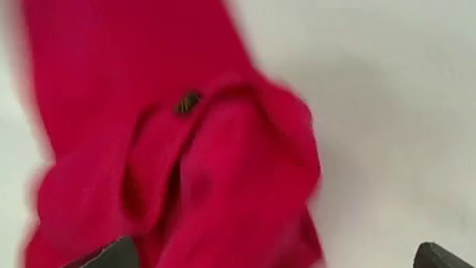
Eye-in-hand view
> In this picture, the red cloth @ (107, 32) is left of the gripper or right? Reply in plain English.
The side of the gripper that the red cloth @ (107, 32) is on is the left.
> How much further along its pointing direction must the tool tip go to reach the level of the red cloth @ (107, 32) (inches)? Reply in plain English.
Ignoring sideways offset, the red cloth @ (107, 32) is ahead of the fingertips along the tool axis by 10.5 in.
